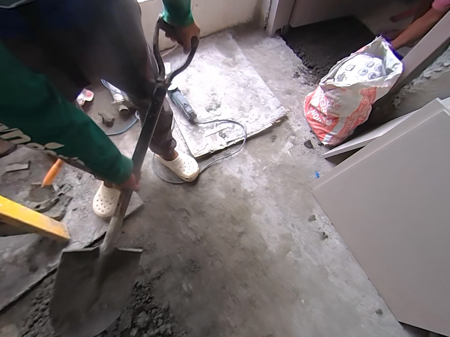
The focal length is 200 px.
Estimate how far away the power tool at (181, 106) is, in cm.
109.9
